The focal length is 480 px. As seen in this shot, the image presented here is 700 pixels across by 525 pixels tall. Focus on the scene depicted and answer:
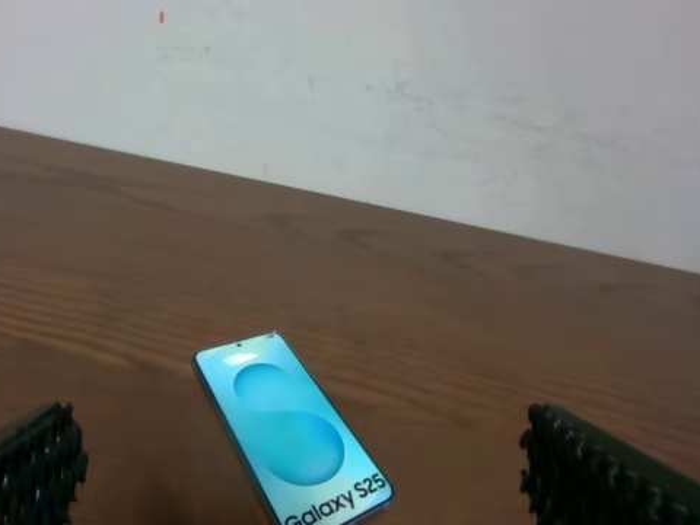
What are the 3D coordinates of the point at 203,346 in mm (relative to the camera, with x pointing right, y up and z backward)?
(-106, -60, -333)

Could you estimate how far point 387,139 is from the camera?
0.592 metres

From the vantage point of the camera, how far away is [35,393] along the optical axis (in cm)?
26.4

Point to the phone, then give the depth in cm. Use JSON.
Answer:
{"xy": [295, 446], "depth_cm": 27.3}

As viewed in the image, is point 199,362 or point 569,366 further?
point 569,366

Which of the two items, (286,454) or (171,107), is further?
(171,107)

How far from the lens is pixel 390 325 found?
41.3 cm

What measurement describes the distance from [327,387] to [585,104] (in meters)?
0.476

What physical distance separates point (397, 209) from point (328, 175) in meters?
0.101

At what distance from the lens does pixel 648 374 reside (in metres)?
0.448

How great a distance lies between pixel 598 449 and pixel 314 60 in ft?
1.761

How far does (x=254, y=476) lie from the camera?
0.254 m

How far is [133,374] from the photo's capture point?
295mm

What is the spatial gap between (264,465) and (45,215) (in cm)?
32.8

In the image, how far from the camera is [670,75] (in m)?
0.572

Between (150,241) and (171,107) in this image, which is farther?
(171,107)

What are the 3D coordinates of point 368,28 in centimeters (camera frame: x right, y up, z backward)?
(1.9, 25.9, -52.7)

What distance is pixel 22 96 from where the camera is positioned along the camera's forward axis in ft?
1.774
